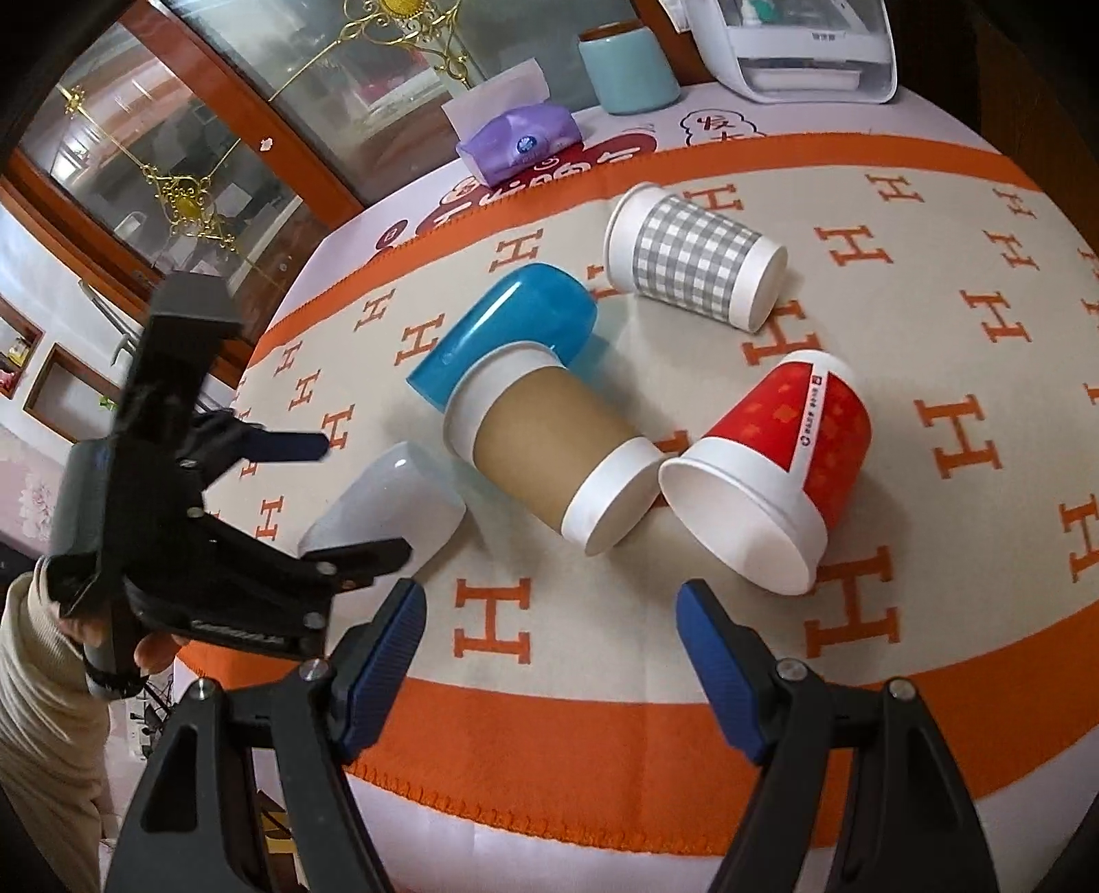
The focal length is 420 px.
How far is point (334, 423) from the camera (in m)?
0.342
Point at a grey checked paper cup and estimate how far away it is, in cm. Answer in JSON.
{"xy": [673, 252], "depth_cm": 18.5}
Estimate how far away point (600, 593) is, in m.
0.190
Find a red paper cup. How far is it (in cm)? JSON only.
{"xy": [761, 491], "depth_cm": 11.2}
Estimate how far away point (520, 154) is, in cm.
38.7
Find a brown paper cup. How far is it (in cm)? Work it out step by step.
Pixel: (520, 420)
Edge pixels: (513, 497), (594, 394)
Size in pixels = √((594 − 513)² + (497 − 394)²) = 131 px
Real size ≈ 5.5 cm
Distance from the camera = focal length × real size ÷ size in pixels = 420 × 5.5 ÷ 131 = 17.6 cm
